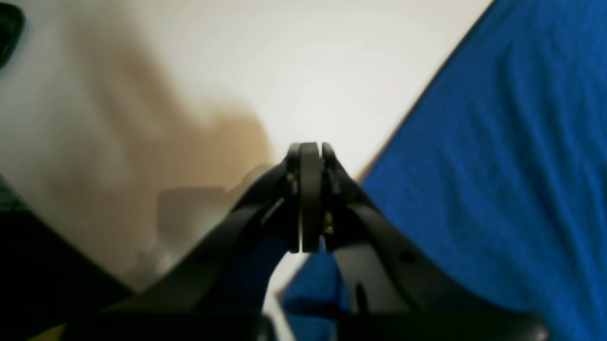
(1) Judging by depth only, is the spot at (189, 146) nearer to the viewer than the spot at (476, 306)? Answer in JSON.
Solution: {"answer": false}
(2) Range to the spot at (327, 108) in inches? Answer in JSON.
Solution: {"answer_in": 6.7}
(3) What distance separates the spot at (216, 26) from the camera in inches? Answer in JSON.
Solution: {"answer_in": 7.4}
(4) distance from camera to the spot at (91, 173) in inches? Answer in JSON.
Solution: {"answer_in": 7.4}
(5) What is the direct line distance between the spot at (189, 146) and the spot at (327, 108) in inches? Answer in JSON.
Solution: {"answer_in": 3.9}
(6) Depth to the spot at (224, 120), please. [inches] Answer in JSON.
Solution: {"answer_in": 7.0}
